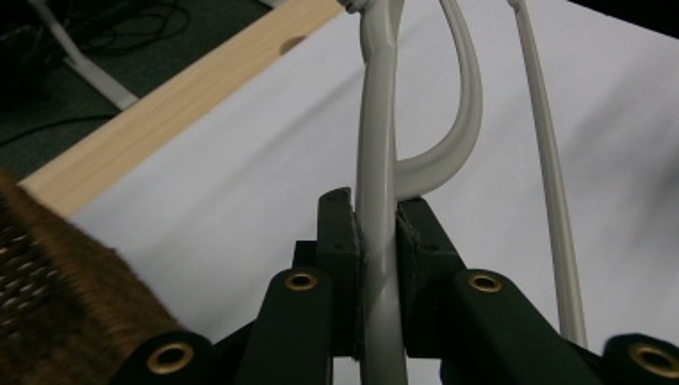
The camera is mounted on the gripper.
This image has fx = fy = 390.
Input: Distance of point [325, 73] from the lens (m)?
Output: I'd say 0.428 meters.
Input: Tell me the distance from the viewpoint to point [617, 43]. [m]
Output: Depth: 0.431 meters.
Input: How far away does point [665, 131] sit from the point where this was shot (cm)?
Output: 36.7 centimeters from the camera.
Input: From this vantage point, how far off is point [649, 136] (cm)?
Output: I'd estimate 36.4 centimeters.
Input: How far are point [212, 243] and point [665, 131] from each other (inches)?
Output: 16.9 inches or so.
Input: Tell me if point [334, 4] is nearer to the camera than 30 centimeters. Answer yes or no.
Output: No.
